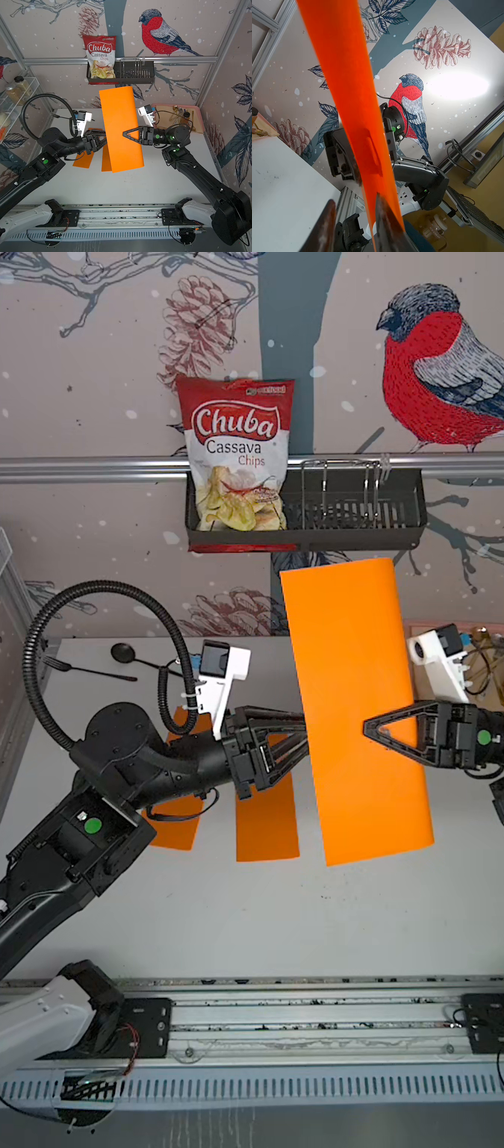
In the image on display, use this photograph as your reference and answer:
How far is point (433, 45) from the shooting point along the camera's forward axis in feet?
2.17

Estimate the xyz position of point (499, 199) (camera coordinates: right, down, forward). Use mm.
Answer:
(632, 364, 874)

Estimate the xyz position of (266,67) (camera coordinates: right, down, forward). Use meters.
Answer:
(-0.583, -0.285, 0.649)

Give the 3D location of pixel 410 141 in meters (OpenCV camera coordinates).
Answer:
(0.155, 0.075, 0.756)

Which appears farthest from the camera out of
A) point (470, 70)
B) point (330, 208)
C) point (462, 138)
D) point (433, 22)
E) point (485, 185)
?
point (485, 185)

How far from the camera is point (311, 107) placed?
700mm

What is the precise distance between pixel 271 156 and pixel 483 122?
0.97m

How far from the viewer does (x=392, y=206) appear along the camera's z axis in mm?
121

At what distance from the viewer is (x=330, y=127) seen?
725 millimetres

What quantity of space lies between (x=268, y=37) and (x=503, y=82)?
108.3 cm

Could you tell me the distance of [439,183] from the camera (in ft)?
1.35

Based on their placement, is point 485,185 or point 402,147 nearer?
point 402,147

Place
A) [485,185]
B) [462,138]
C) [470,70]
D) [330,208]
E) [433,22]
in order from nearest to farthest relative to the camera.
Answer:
[330,208], [433,22], [470,70], [462,138], [485,185]

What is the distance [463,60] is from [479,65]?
69mm

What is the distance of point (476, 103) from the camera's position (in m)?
0.72

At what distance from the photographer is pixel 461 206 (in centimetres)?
61.5

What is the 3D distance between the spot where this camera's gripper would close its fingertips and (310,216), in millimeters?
550

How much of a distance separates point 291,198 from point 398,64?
2.290ft

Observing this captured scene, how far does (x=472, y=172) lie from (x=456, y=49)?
478 millimetres

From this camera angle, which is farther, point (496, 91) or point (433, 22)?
point (496, 91)

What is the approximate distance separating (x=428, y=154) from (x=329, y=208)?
74.9 centimetres

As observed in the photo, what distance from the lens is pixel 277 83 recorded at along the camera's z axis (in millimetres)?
667

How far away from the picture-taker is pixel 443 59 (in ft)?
2.22

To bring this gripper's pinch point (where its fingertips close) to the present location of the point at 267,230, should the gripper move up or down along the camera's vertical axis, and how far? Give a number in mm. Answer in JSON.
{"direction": "down", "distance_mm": 239}

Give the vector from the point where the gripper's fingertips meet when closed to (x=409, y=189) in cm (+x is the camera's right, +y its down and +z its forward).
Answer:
(11.0, 13.5, 37.0)

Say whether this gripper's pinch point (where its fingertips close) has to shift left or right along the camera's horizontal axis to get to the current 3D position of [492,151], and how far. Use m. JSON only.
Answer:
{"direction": "right", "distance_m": 0.407}
